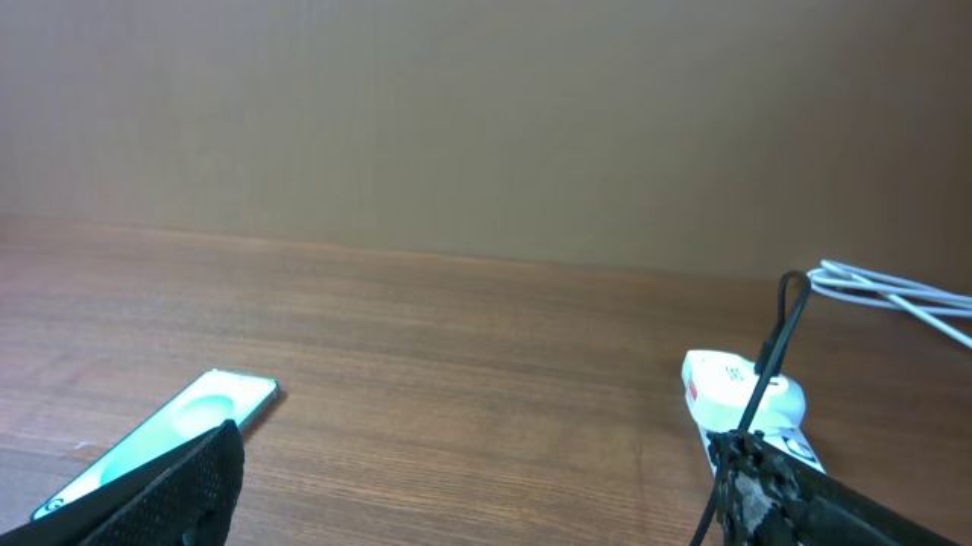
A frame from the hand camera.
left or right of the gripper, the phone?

Left

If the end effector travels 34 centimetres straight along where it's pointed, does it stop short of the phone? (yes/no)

No

